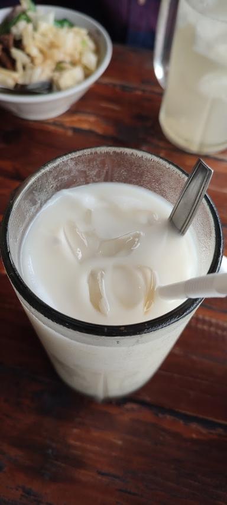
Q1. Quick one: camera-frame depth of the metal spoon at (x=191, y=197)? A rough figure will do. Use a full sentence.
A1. The camera's distance to the metal spoon at (x=191, y=197) comes out to 307 millimeters.

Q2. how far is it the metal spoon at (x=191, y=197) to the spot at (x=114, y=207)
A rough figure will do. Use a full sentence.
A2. The 3D distance between the metal spoon at (x=191, y=197) and the spot at (x=114, y=207) comes to 48 millimeters.

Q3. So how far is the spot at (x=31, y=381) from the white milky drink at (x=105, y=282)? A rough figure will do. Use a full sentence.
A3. The actual distance between the spot at (x=31, y=381) and the white milky drink at (x=105, y=282) is close to 76 millimeters.

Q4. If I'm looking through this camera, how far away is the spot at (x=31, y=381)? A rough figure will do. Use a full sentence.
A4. The spot at (x=31, y=381) appears at a camera distance of 353 millimeters.

